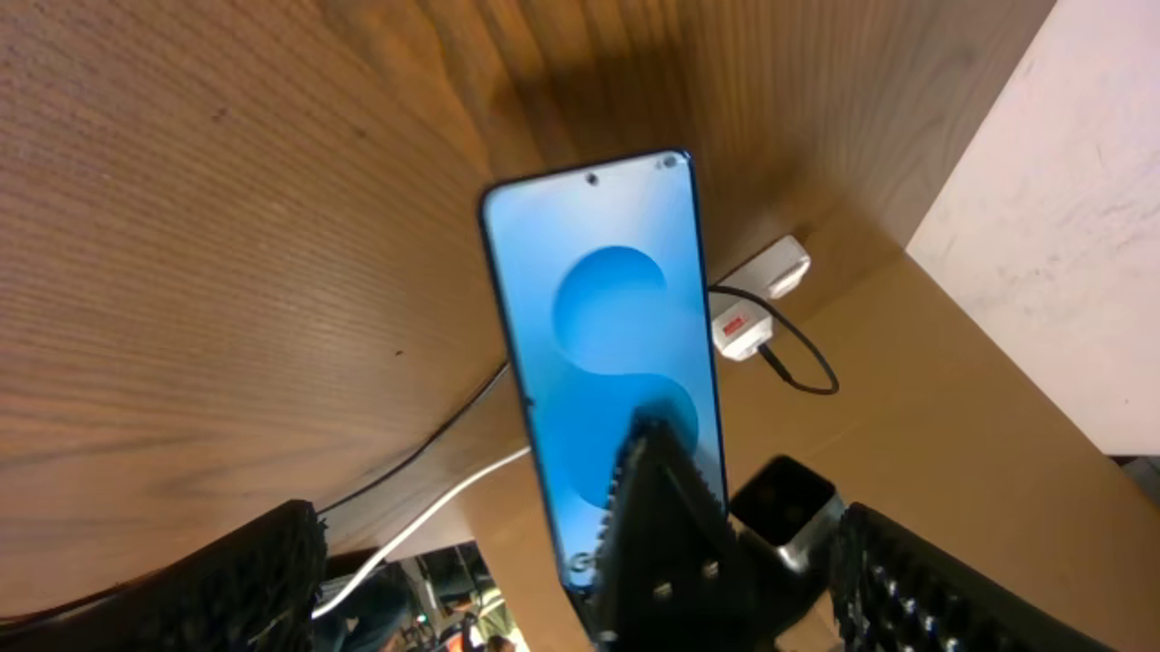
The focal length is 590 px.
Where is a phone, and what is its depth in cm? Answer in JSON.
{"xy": [589, 227], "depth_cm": 18.6}
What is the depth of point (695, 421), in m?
0.223
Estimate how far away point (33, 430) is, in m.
0.207
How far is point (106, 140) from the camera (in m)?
0.139
